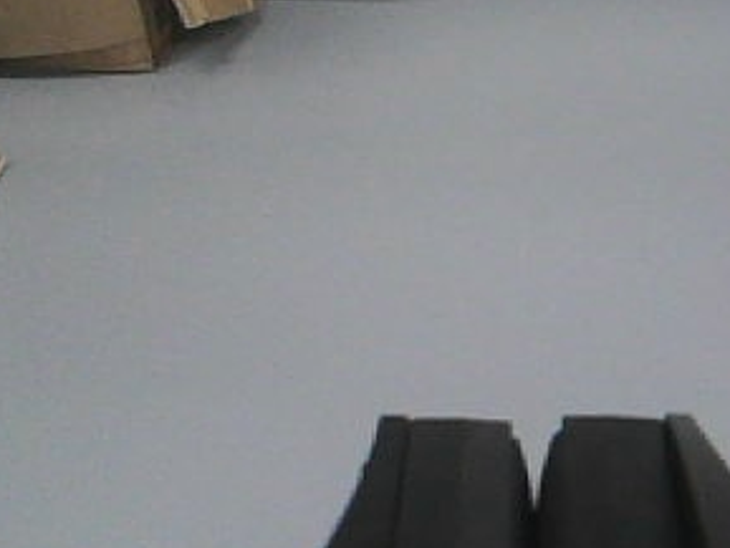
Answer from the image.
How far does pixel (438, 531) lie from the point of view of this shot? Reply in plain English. Along the camera's viewing axis, pixel (438, 531) is 0.11 m out.
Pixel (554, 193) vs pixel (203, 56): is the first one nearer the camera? yep
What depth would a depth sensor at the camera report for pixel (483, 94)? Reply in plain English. In this image, the depth of pixel (483, 94) is roughly 2.07 m.
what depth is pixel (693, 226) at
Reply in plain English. Pixel (693, 226) lies at roughly 1.72 m from the camera.
